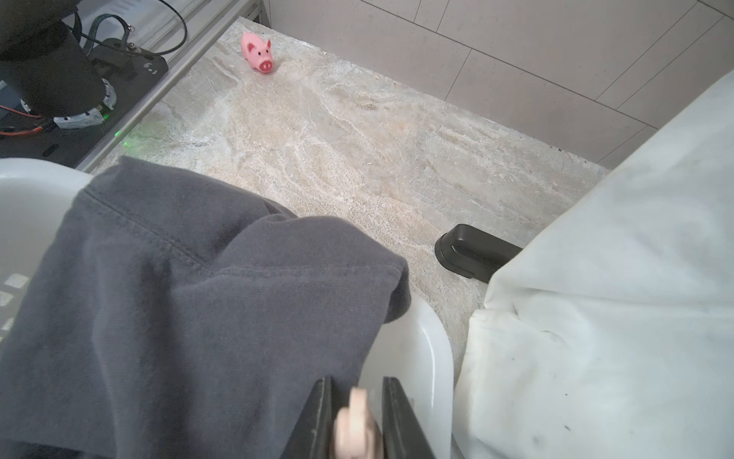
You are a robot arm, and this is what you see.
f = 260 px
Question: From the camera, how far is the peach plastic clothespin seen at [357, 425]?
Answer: Roughly 70 mm.

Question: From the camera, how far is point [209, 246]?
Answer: Roughly 125 mm.

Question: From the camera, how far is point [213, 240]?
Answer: Roughly 126 mm.

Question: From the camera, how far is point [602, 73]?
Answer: Roughly 383 mm.

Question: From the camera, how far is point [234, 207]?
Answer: Roughly 134 mm.

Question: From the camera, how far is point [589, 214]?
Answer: Roughly 189 mm.

